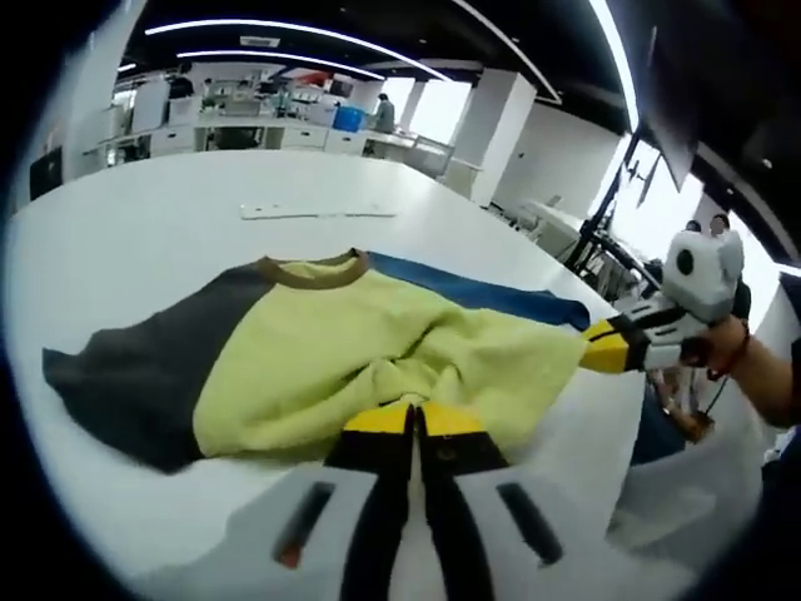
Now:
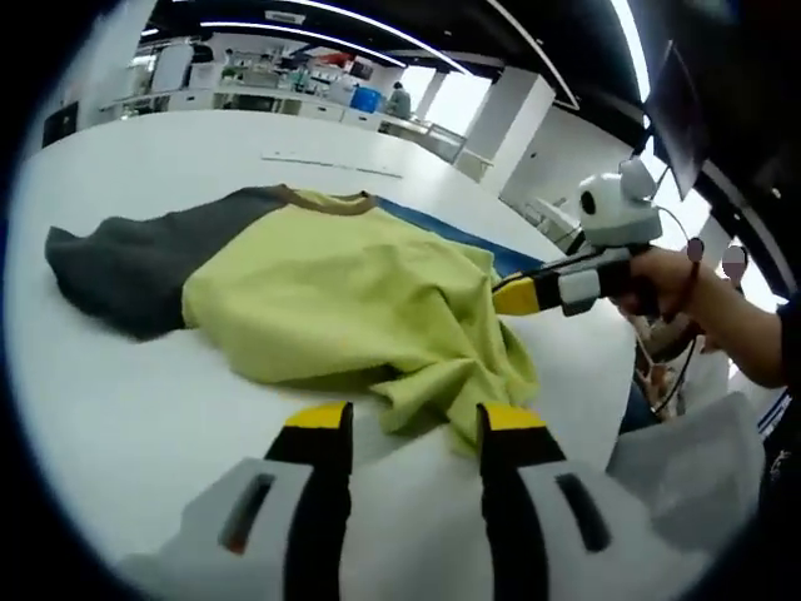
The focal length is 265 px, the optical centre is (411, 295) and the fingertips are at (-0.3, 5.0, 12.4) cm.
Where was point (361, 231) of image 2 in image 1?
[356, 306]
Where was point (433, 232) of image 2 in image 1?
[434, 290]
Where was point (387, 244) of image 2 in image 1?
[386, 320]
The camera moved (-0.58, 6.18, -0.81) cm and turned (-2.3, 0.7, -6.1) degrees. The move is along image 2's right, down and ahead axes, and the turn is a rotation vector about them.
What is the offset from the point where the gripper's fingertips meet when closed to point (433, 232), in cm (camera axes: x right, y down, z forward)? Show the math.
In image 1: (434, 290)
Lens distortion: small
Corrected for the turn = (434, 290) rotated by (2.3, -0.7, 6.1) degrees = (432, 282)
Parallax in y = 282 − 232 = 50 px
Pixels from centre = 282 − 295 = -13 px
Depth = (focal length × move down − pixels from centre × move ahead) / parallax = (265 × 6.18 − (-13) × (-0.81)) / 50 = (1637.7 − 10.53) / 50 = 1627.17 / 50 = 32.5 cm
Right of the camera = (x − centre x) × depth / focal length = (433 − 411) × 32.5 / 265 = 2.7 cm
Down from the camera = (y − centre y) × depth / focal length = (232 − 295) × 32.5 / 265 = -7.7 cm
From the fingertips = (right, down, depth) − fingertips = (2.7, -7.7, 32.5) − (-0.3, 5.0, 12.4) = (3.0, -12.7, 20.1) cm
Between the fingers? no
